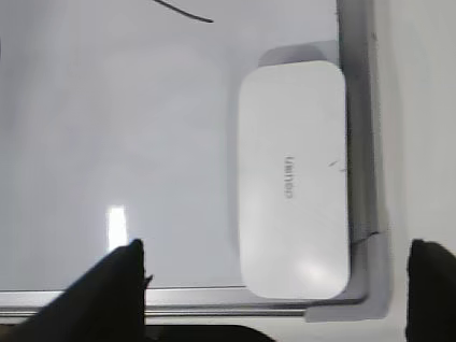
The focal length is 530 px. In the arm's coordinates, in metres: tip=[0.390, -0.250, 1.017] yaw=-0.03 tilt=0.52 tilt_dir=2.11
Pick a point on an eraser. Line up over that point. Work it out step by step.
Eraser: pixel (291, 182)
Where the gripper would land: (365, 211)
Gap right in the picture ≈ -0.038 m
Gap up in the picture ≈ 0.017 m
Picture right, in the arm's axes = (cos(yaw), sin(yaw)) = (cos(-0.03), sin(-0.03)) = (1.000, -0.030)
Picture up, in the arm's axes = (-sin(yaw), cos(yaw)) = (0.030, 1.000)
Move = gap right × picture right + gap up × picture up = -0.038 × (1.000, -0.030) + 0.017 × (0.030, 1.000) = (-0.037, 0.018) m
New position = tip + move = (0.390, -0.250) + (-0.037, 0.018) = (0.353, -0.232) m
Distance to move = √((-0.037)² + 0.018²) = 0.041 m
Already lined up (within 0.02 m)? 0.041 ≥ 0.02, so no
